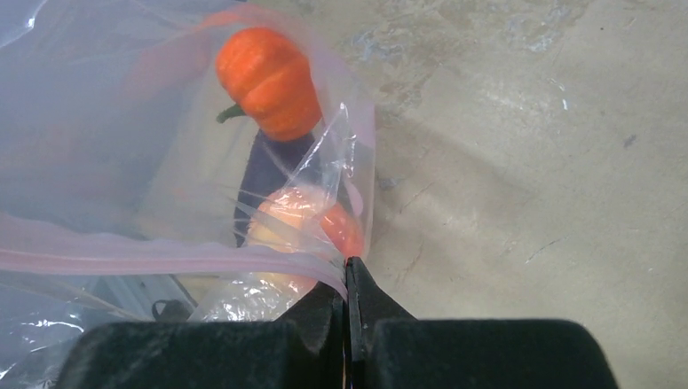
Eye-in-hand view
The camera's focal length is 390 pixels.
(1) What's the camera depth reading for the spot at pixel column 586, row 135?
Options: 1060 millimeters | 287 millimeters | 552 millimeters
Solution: 287 millimeters
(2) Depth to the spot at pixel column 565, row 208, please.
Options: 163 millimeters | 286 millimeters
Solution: 286 millimeters
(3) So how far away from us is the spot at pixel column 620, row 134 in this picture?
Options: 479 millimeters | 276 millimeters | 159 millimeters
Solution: 276 millimeters
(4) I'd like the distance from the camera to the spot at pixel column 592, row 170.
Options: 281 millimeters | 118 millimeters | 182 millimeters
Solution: 281 millimeters
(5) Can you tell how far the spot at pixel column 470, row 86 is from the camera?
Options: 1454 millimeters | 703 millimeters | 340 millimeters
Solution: 340 millimeters
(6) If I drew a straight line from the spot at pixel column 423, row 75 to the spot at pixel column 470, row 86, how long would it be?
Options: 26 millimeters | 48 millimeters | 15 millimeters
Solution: 48 millimeters
